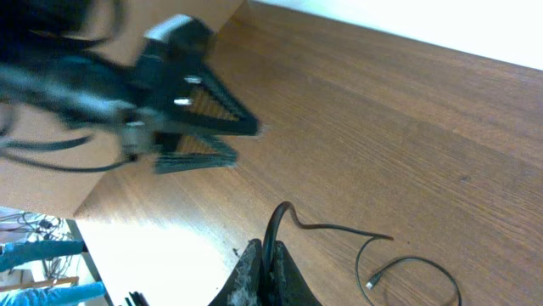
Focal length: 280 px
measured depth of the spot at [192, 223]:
58.3 cm.
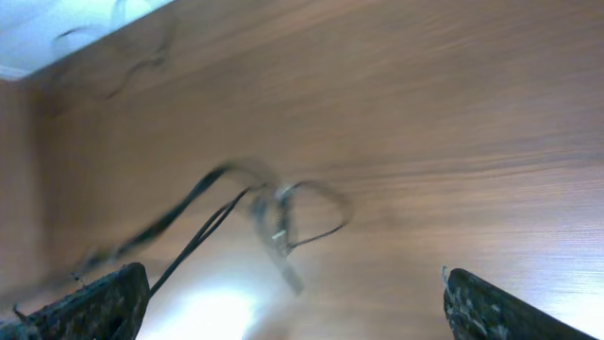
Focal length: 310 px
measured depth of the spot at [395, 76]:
43.3 cm.
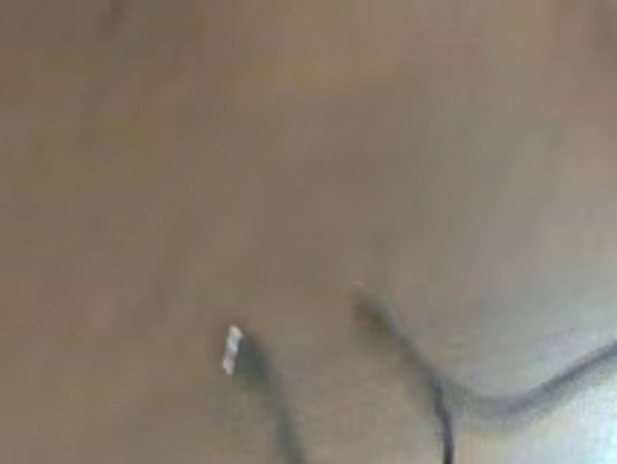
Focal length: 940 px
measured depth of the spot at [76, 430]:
40.7 cm.
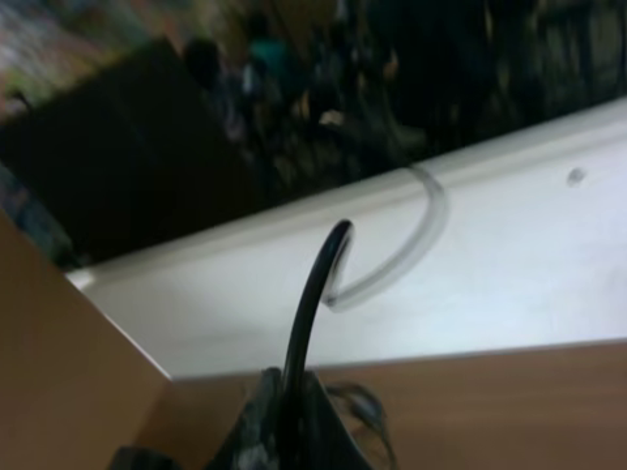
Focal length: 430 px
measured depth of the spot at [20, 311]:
88.9 cm.
